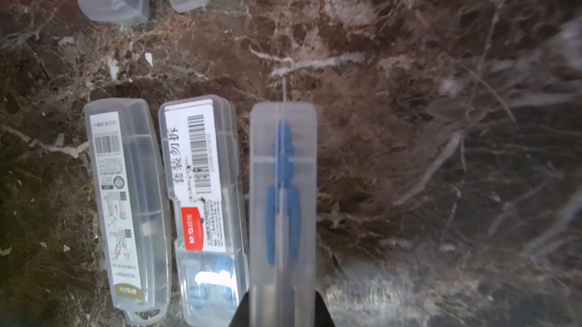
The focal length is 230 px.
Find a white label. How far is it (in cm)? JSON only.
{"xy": [191, 150], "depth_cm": 12.4}
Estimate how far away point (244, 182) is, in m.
0.137
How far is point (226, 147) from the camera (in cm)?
12.0
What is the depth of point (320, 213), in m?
0.124
